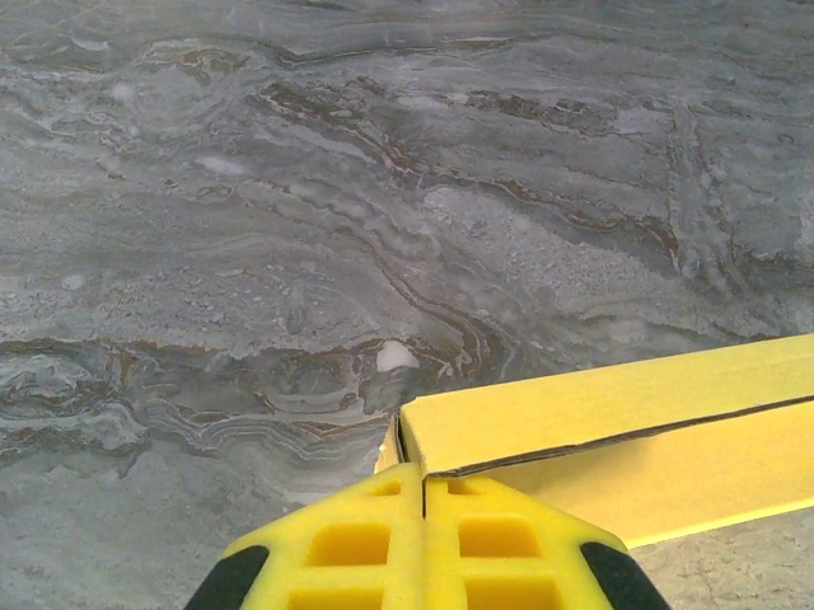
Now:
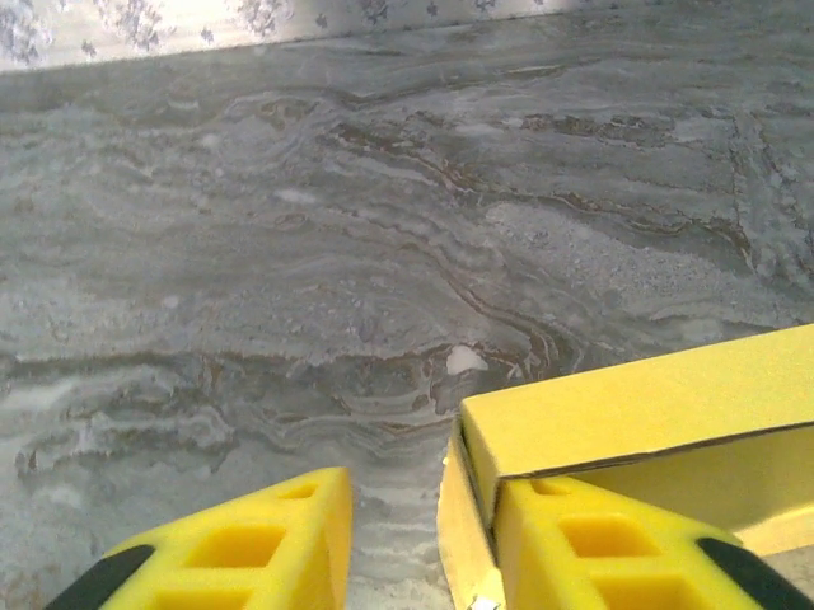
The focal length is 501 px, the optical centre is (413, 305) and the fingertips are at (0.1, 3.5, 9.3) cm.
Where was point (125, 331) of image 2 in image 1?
[18, 314]
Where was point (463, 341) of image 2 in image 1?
[395, 336]
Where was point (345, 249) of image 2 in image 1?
[274, 229]
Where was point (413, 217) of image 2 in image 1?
[349, 197]
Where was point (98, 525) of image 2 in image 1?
out of view
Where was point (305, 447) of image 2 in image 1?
[225, 449]
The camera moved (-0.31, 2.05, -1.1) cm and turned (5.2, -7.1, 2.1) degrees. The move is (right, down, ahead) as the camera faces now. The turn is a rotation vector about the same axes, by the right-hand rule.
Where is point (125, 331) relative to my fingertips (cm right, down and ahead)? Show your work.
Match in image 1: (18, 314)
Lens distortion: small
Corrected for the turn = (18, 314) rotated by (-5.2, 7.1, -2.1) degrees = (109, 369)
Parallax in y = 369 - 331 = 38 px
Pixels from centre = 369 - 305 = 64 px
Depth = (focal length × move down - pixels from centre × move ahead) / parallax = (501 × 2.05 - 64 × (-1.1)) / 38 = (1027.05 - (-70.4)) / 38 = 1097.45 / 38 = 28.9 cm
Right of the camera ≈ -16.8 cm
Down from the camera ≈ 1.5 cm
From the fingertips = (right, down, depth) - fingertips = (-16.8, 1.5, 28.9) - (0.1, 3.5, 9.3) = (-16.9, -2.0, 19.6) cm
Between the fingers? no
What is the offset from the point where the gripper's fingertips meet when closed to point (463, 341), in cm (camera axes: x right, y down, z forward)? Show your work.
Match in image 1: (395, 336)
Lens distortion: small
Corrected for the turn = (395, 336) rotated by (-5.2, 7.1, -2.1) degrees = (459, 382)
Parallax in y = 382 - 341 = 41 px
Pixels from centre = 382 - 305 = 77 px
Depth = (focal length × move down - pixels from centre × move ahead) / parallax = (501 × 2.05 - 77 × (-1.1)) / 41 = (1027.05 - (-84.7)) / 41 = 1111.75 / 41 = 27.1 cm
Right of the camera = (x - centre x) × depth / focal length = (463 - 413) × 27.1 / 501 = 2.7 cm
Down from the camera = (y - centre y) × depth / focal length = (341 - 305) × 27.1 / 501 = 1.9 cm
From the fingertips = (right, down, depth) - fingertips = (2.7, 1.9, 27.1) - (0.1, 3.5, 9.3) = (2.6, -1.6, 17.8) cm
Between the fingers? no
